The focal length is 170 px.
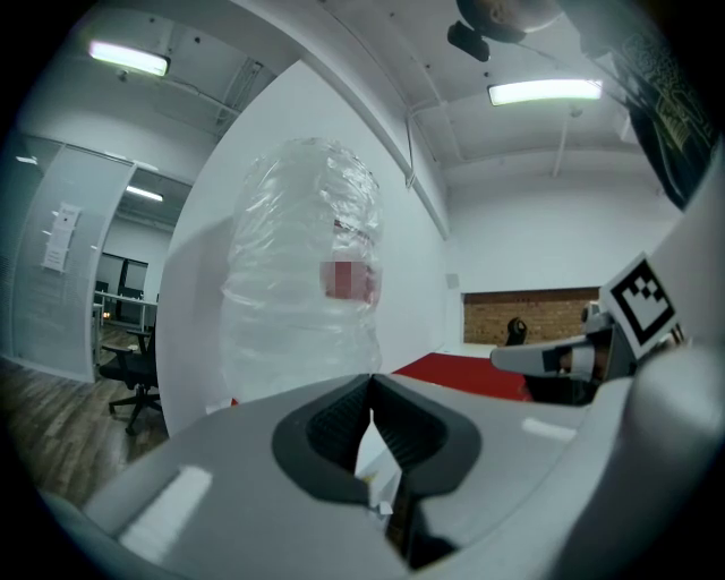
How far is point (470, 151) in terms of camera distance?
5.034ft

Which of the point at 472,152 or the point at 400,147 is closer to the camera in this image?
the point at 400,147

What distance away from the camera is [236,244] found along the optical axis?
0.634 feet

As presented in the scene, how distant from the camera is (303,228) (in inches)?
7.29

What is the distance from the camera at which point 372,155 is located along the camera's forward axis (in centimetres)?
76.7

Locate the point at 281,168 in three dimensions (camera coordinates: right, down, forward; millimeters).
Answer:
(-111, -164, 187)

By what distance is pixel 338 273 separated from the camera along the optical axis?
199 mm

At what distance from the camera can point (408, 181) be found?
3.587 feet

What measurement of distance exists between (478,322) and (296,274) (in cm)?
237.4

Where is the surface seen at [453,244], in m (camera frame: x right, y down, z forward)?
(1.165, -0.605, 2.053)

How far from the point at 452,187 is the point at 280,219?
9.054 feet

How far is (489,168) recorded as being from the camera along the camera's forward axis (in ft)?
5.339

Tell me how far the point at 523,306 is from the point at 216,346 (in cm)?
261.7

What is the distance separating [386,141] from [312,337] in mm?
1202

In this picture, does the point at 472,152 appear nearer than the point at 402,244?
No

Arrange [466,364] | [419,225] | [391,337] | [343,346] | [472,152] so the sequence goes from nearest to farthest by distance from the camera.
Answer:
[343,346] < [391,337] < [466,364] < [419,225] < [472,152]

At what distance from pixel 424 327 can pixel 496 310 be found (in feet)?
4.313

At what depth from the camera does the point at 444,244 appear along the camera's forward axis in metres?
2.010

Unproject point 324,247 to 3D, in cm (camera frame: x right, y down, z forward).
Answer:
(-4.7, -5.0, 19.3)

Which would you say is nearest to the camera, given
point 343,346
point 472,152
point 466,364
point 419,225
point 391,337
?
point 343,346

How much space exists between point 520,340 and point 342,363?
73.77 inches

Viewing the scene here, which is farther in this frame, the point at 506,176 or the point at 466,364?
the point at 506,176

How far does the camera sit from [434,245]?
1578 mm
